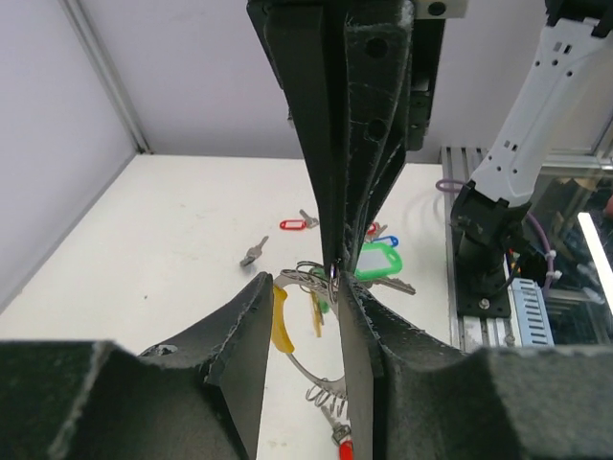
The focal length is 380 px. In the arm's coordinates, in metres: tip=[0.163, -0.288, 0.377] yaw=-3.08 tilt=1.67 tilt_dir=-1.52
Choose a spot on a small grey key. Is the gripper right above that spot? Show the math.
Small grey key: at (341, 430)
Spot straight below the gripper: below the image
Gap right in the image: about -0.006 m
Gap up in the image: about 0.055 m
Image right, in the arm's axes = (cos(yaw), sin(yaw)) = (cos(-3.08), sin(-3.08)) = (-0.998, -0.062)
Image up, in the arm's axes = (-sin(yaw), cos(yaw)) = (0.062, -0.998)
Move = gap right * image right + gap up * image up = -0.006 * (-0.998, -0.062) + 0.055 * (0.062, -0.998) = (0.009, -0.055) m
Goal = tip + move = (0.163, -0.288) + (0.009, -0.055) = (0.172, -0.343) m
Distance to move = sqrt(0.009^2 + (-0.055)^2) = 0.056 m
Lined up (within 0.02 m)? 0.056 >= 0.02, so no
